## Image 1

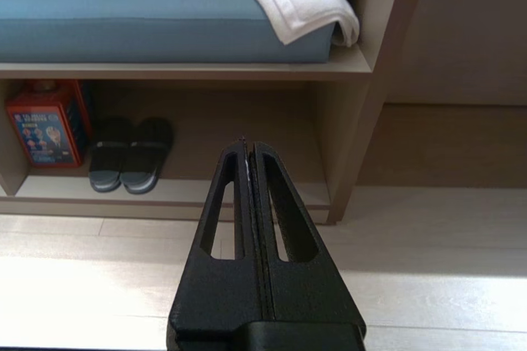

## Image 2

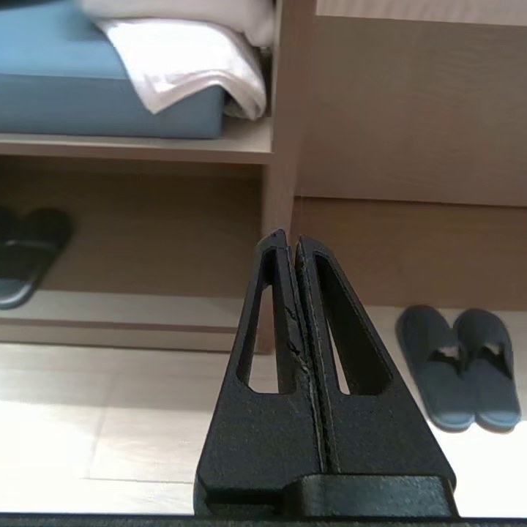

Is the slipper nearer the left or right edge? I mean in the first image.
left

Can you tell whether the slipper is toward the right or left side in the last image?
right

